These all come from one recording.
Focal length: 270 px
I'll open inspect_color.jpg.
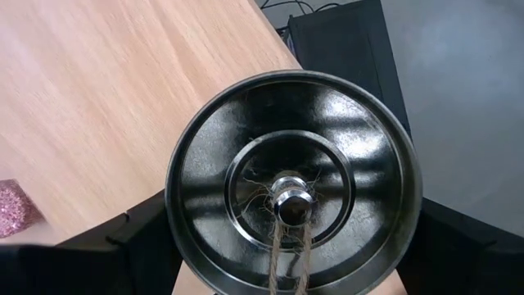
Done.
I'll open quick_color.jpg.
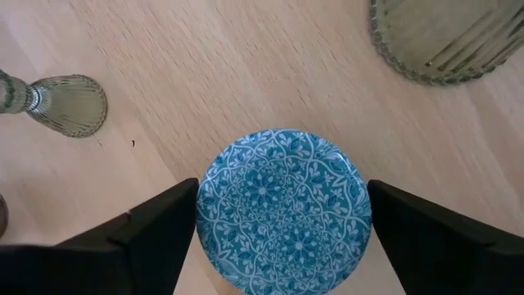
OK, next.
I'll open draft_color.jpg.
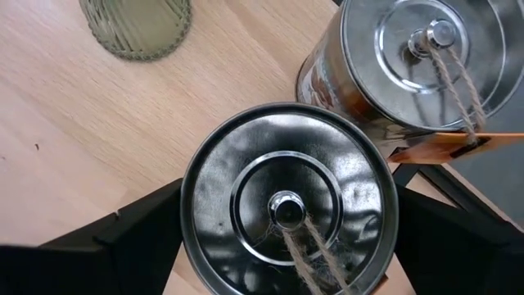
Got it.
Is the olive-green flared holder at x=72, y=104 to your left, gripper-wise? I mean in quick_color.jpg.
Yes.

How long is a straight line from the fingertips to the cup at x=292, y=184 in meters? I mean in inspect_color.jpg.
Something like 0.032 m.

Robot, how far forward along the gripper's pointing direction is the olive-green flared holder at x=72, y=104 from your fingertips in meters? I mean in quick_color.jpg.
Roughly 0.168 m.

